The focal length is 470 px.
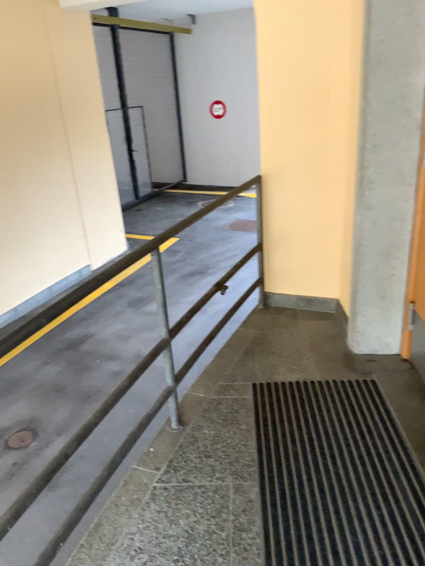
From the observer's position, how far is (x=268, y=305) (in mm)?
3361

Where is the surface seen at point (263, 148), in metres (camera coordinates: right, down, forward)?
(0.33, -0.82, 2.98)

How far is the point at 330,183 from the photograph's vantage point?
292 cm

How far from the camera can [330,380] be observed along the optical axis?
8.15ft

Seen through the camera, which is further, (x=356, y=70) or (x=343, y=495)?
(x=356, y=70)

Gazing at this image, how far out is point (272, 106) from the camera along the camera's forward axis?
2.86 m

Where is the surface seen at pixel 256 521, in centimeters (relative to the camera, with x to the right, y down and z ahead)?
(17, 90, 172)

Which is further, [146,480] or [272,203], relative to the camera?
[272,203]

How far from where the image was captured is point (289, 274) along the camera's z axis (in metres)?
3.27

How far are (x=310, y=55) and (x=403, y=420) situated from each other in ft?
6.64

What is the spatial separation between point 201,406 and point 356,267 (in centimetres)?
112

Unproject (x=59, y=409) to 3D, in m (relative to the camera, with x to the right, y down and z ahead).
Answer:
(-1.24, 1.08, 3.83)

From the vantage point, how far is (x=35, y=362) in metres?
4.55

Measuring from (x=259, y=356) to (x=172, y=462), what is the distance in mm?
927

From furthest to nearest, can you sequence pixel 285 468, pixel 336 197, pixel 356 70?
pixel 336 197 > pixel 356 70 > pixel 285 468

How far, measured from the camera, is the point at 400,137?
85.7 inches

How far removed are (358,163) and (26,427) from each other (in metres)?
3.10

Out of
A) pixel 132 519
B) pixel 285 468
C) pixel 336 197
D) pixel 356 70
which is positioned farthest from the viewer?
pixel 336 197

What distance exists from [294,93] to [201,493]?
87.7 inches

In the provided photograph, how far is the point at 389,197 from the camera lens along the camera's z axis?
2303mm

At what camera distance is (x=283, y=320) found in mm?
3172

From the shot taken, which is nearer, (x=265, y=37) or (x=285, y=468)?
(x=285, y=468)

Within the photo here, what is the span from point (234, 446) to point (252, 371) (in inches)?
23.4
